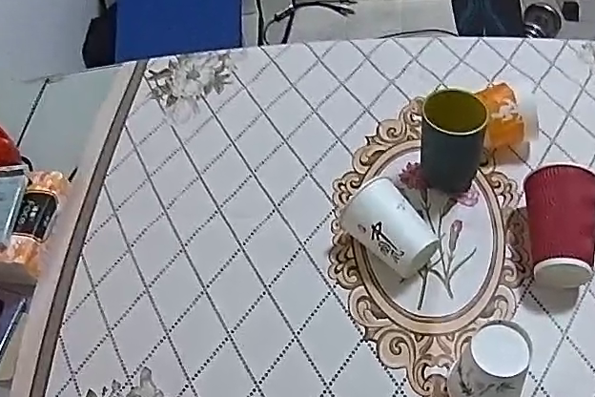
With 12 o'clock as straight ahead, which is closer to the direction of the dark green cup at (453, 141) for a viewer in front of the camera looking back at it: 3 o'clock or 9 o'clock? 9 o'clock
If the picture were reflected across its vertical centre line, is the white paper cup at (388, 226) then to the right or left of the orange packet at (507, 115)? right
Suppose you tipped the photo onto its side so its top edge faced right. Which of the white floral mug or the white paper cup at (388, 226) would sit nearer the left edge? the white floral mug
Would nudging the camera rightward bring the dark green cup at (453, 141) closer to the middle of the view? yes
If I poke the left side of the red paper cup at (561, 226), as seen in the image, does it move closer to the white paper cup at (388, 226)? no
